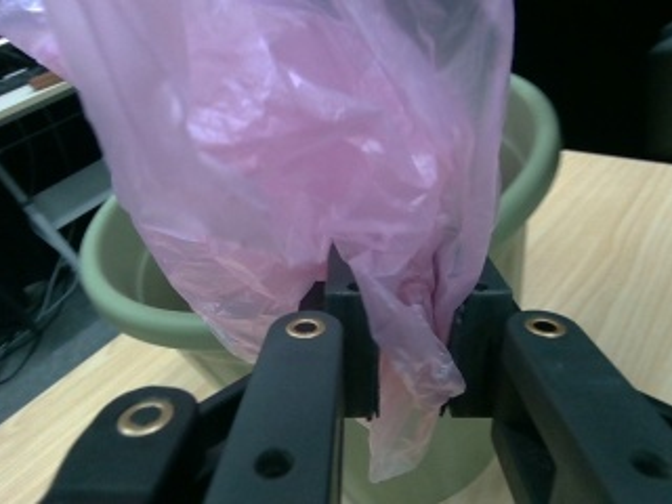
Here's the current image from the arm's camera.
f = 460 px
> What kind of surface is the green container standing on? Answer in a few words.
A light wood-look tabletop.
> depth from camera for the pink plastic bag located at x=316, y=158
Looks like 9.9 centimeters.
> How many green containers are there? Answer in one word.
One
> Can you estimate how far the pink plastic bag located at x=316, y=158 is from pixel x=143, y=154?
They're about 3.8 centimeters apart.
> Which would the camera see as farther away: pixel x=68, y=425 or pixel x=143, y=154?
Pixel x=68, y=425 is further away.
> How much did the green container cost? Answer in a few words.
Can't tell from the photo.
